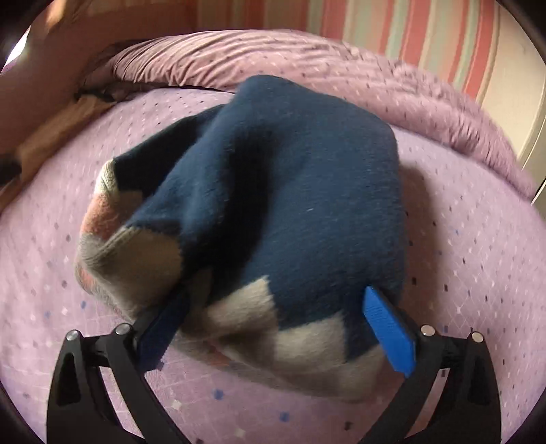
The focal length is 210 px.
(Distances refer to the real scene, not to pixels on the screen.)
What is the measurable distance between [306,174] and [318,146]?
34 mm

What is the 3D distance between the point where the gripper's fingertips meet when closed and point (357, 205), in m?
0.073

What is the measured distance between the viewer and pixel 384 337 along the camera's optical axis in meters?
0.076

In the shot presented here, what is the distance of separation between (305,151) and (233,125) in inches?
2.48

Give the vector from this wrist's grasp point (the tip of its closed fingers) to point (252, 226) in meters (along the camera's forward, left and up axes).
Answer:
(0.002, 0.014, 0.036)

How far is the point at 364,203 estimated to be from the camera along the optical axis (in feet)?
0.434

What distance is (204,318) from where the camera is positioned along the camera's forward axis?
105 mm

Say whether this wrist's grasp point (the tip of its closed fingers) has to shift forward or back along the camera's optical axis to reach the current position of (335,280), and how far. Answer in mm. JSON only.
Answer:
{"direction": "back", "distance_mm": 24}

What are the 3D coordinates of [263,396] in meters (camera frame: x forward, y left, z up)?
(0.111, 0.007, -0.119)

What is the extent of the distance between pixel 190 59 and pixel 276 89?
0.469 m

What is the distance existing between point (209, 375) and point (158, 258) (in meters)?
0.095

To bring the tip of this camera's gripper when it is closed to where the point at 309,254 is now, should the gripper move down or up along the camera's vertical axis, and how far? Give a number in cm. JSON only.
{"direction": "up", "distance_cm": 2.0}

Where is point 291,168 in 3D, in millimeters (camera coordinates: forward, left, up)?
(153, -13, 42)

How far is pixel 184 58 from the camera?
0.430 meters

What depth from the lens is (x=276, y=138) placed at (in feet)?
0.535

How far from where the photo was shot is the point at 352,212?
0.421ft

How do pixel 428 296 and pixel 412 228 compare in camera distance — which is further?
pixel 412 228

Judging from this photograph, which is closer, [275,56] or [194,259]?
[194,259]

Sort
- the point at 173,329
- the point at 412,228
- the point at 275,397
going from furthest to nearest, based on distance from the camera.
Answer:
the point at 412,228, the point at 275,397, the point at 173,329

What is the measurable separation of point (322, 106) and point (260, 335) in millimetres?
214

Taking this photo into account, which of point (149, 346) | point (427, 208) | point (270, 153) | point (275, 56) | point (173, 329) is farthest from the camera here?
point (275, 56)

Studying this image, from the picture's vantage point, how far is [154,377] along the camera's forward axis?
0.358 ft

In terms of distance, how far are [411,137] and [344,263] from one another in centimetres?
48.3

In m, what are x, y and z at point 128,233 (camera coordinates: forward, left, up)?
(0.082, 0.068, -0.004)

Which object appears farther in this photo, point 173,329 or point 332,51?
point 332,51

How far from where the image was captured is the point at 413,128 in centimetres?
41.9

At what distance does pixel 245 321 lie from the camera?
0.332 feet
